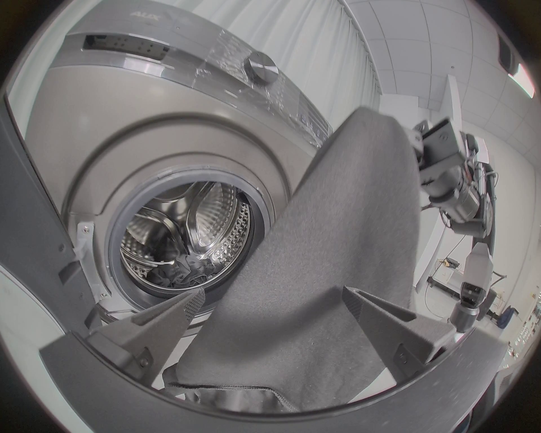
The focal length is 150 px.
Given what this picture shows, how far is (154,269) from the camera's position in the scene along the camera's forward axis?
1.300 ft

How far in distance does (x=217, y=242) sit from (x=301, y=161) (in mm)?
457

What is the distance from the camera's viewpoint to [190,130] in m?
0.16

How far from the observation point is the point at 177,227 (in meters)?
0.46

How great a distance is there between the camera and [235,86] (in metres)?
0.16

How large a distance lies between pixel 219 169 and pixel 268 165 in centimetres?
9.8

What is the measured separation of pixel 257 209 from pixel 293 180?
0.11 m

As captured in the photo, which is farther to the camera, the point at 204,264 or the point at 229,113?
the point at 204,264

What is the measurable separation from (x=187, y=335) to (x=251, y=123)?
0.48 meters

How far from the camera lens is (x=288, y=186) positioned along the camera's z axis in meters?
0.33

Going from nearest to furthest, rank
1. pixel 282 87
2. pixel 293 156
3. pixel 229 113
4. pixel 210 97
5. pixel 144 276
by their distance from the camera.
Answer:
pixel 210 97
pixel 229 113
pixel 282 87
pixel 293 156
pixel 144 276

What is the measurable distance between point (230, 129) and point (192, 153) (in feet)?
0.21

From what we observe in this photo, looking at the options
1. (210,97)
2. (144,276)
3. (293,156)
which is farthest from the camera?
(144,276)

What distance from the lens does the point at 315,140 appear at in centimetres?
31.0

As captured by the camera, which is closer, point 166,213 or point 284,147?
point 284,147

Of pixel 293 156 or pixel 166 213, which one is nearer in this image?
pixel 293 156

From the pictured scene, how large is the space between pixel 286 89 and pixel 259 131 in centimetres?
10.8

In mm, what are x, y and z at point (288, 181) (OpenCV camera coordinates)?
(40, -75, 316)

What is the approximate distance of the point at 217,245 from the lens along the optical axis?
574mm

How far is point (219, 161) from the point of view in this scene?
8.15 inches

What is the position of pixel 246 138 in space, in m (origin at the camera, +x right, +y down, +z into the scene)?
(-0.038, -0.123, 0.215)

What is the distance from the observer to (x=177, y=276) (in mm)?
374

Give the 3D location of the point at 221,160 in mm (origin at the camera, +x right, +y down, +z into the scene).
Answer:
(-75, -83, 209)
